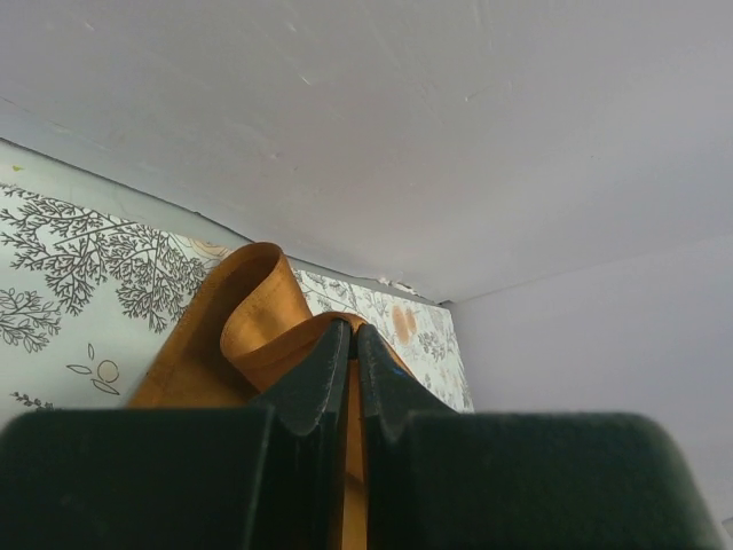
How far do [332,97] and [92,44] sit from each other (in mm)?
79

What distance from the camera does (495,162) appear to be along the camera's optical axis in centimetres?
25.2

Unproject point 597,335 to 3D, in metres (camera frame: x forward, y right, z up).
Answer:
(0.634, 0.341, -0.079)

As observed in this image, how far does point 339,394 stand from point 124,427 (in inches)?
2.23

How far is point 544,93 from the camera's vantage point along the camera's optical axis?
195 mm

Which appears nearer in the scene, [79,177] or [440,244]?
[79,177]

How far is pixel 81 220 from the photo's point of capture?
149 millimetres

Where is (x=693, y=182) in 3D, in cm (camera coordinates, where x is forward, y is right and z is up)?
(36.6, 27.8, 8.0)

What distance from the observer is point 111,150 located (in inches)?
6.52

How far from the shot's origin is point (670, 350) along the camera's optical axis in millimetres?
598

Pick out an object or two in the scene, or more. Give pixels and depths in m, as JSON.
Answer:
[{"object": "cloth", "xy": [253, 311], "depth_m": 0.189}]

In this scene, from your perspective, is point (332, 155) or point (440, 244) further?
point (440, 244)

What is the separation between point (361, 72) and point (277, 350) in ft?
0.34

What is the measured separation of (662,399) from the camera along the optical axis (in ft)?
1.95

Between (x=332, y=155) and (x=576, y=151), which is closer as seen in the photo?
(x=332, y=155)

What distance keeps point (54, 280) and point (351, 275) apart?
0.27m

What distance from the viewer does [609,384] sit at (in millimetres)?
620

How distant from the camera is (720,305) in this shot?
583 millimetres
